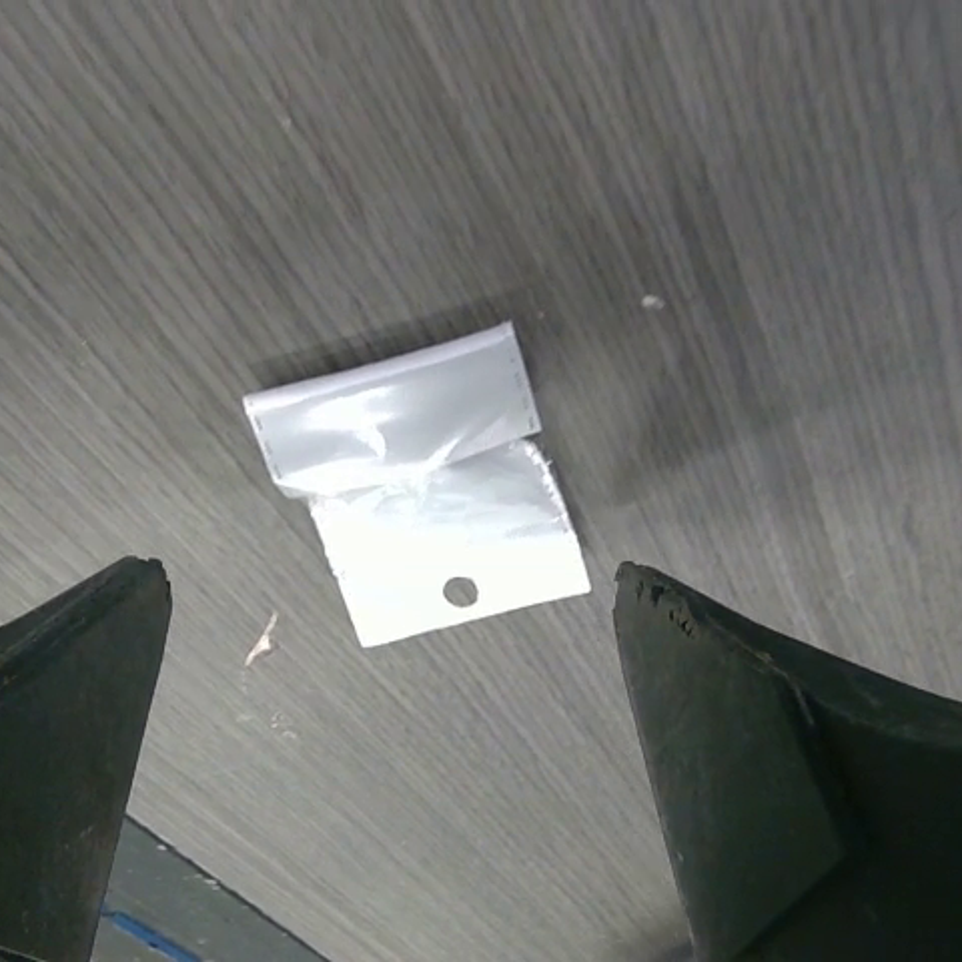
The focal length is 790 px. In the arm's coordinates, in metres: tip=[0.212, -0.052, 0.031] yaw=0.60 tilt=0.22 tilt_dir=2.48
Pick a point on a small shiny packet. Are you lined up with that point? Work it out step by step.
Small shiny packet: pixel (415, 482)
Spot straight below the gripper: (394, 530)
Offset right in the image ≈ 0.004 m
Offset up in the image ≈ 0.014 m
Image right, in the arm's axes = (cos(yaw), sin(yaw)) = (cos(0.60), sin(0.60)) = (0.825, 0.565)
Image up, in the arm's axes = (-sin(yaw), cos(yaw)) = (-0.565, 0.825)
Move = offset right * image right + offset up * image up = 0.004 * (0.825, 0.565) + 0.014 * (-0.565, 0.825) = (-0.005, 0.014) m
Target = tip + move = (0.212, -0.052) + (-0.005, 0.014) = (0.207, -0.038) m
Length of the move = sqrt((-0.005)^2 + 0.014^2) = 0.015 m
Lined up (within 0.02 m)? 0.015 < 0.02, so yes
